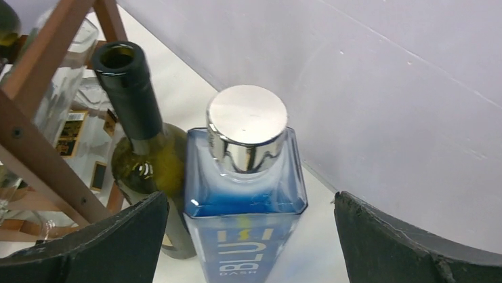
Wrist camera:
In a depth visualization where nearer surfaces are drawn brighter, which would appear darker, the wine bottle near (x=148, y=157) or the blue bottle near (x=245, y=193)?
The wine bottle

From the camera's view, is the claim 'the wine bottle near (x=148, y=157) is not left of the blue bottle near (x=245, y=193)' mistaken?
Yes

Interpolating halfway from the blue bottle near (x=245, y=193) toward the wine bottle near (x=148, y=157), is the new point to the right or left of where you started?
Left

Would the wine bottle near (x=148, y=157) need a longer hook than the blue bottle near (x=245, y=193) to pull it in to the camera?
Yes

